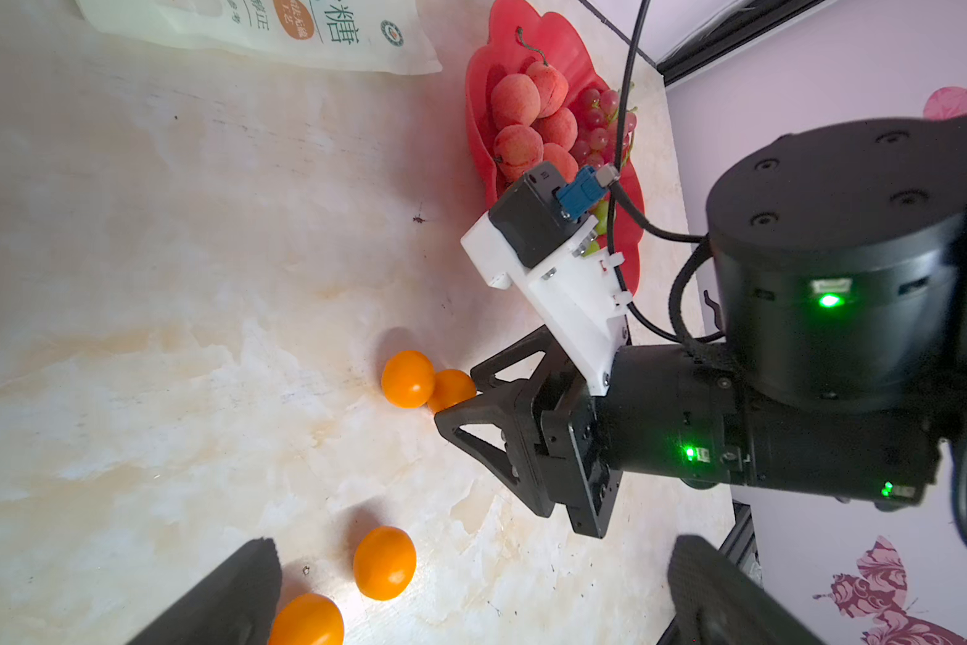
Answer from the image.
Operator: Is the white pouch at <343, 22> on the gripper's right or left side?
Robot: left
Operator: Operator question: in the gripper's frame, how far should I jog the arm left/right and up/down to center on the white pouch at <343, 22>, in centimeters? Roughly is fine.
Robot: 8cm left and 13cm up
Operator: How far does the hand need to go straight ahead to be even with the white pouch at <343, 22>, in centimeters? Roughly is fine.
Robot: 25cm
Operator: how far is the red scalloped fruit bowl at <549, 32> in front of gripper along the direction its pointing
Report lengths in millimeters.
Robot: 364mm
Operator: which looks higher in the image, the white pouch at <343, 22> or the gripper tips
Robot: the white pouch at <343, 22>
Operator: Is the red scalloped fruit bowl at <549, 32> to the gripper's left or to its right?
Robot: right
